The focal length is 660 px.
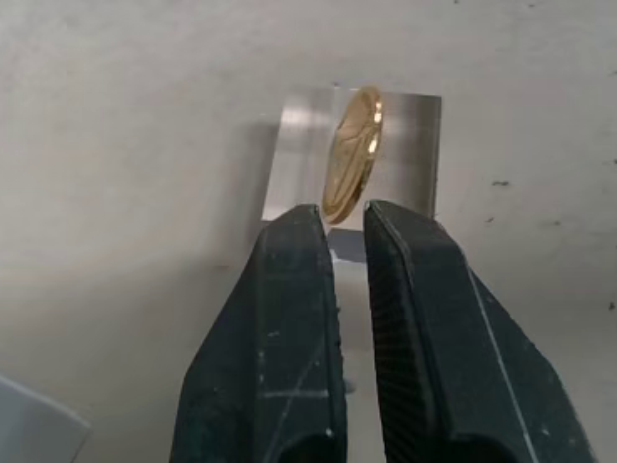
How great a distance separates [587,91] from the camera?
0.14m

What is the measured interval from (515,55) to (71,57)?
10.1 cm

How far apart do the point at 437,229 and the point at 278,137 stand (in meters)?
0.06

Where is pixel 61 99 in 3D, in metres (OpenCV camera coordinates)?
(-0.056, -0.030, 0.145)

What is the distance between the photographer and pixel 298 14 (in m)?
0.15

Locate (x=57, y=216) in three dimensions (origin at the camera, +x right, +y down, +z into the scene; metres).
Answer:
(-0.051, -0.003, 0.132)

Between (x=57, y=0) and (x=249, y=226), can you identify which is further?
(x=57, y=0)

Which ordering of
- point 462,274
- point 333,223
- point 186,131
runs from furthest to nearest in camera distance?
point 186,131, point 333,223, point 462,274

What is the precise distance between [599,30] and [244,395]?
0.406 feet

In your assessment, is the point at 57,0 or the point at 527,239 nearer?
the point at 527,239

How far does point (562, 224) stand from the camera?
0.12 m

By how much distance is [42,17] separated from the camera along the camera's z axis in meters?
0.16

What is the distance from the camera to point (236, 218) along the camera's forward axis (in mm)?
129

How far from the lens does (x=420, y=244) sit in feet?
0.26

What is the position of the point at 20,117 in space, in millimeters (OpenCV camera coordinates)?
(-64, -25, 144)

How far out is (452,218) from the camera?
0.415ft

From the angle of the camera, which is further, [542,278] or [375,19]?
[375,19]

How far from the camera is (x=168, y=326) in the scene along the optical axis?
0.12 meters

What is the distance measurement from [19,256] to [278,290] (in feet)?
0.25

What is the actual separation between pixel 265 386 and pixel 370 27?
4.22 inches

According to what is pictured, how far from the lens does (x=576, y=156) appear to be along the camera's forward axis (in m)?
0.13

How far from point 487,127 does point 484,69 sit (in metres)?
0.01

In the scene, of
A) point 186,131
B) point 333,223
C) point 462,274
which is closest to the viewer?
point 462,274
